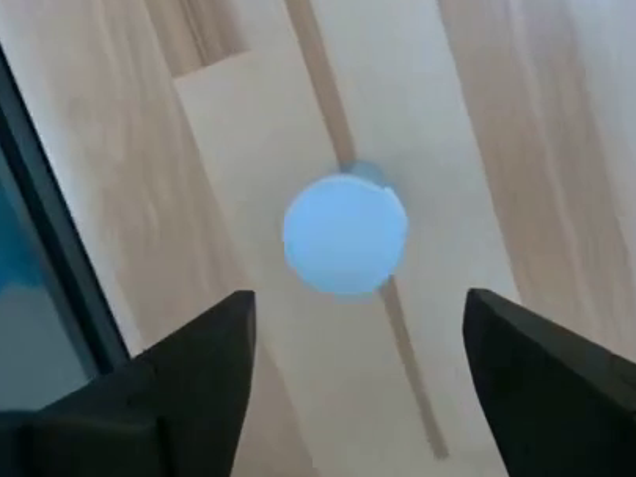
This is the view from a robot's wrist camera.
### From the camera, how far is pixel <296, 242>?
It's 110 mm away.

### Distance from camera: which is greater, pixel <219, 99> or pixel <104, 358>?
Pixel <104, 358> is deeper.

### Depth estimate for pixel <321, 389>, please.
Around 186 mm.

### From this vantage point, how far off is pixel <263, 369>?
About 187 mm.

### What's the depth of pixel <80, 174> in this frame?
That's 178 mm.

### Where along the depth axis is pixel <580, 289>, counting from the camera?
166 mm from the camera.

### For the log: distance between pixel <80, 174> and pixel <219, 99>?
That's roughly 57 mm.

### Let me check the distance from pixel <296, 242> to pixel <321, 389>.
About 93 mm, straight-line.

